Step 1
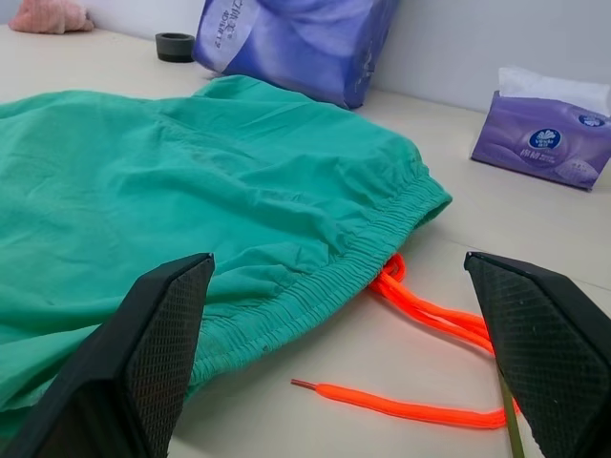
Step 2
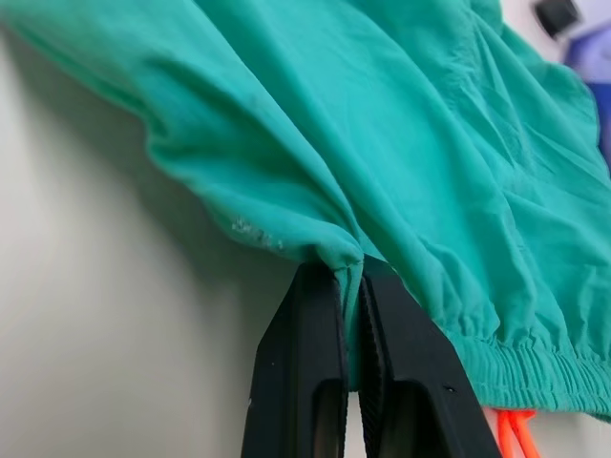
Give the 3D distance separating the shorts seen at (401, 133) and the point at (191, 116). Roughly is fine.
103 mm.
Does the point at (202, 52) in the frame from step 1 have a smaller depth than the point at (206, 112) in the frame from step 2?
No.
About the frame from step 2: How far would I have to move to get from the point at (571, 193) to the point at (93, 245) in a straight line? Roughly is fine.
254 mm.
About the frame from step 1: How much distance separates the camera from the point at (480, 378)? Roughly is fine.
168 mm.
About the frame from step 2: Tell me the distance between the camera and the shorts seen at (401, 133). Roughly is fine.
158 mm.
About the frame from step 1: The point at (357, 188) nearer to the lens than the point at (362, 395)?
No.
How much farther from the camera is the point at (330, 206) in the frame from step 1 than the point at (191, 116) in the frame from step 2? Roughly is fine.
163 mm.
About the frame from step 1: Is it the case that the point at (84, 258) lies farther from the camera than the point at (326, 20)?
No.
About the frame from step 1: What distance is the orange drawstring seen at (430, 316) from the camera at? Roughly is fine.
192 mm.
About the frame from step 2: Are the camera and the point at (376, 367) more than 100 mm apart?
No.
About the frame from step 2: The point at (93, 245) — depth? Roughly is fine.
92 mm.
